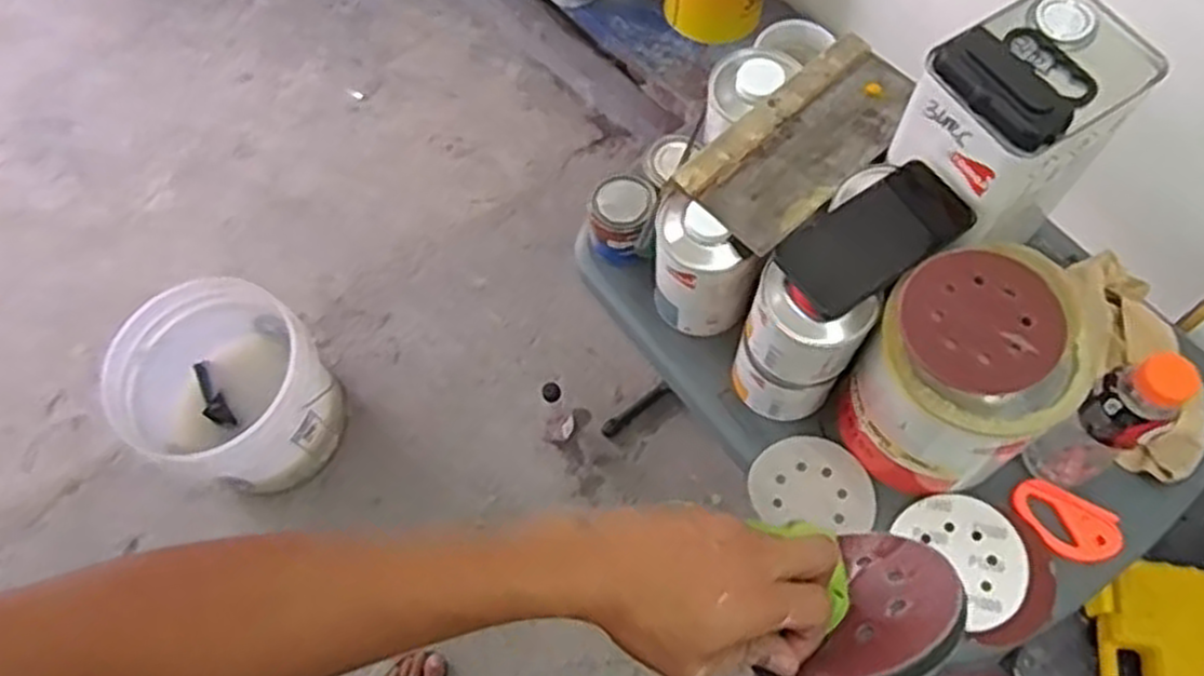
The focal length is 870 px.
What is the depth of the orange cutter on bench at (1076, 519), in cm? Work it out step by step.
Edges: (1009, 495), (1122, 550)
Physical size: about 11.8 cm
Apparent size = sqrt((1122 - 1009)^2 + (550 - 495)^2) = 126 px
Depth = focal length * physical size / apparent size = 870 * 11.8 / 126 = 81.5 cm
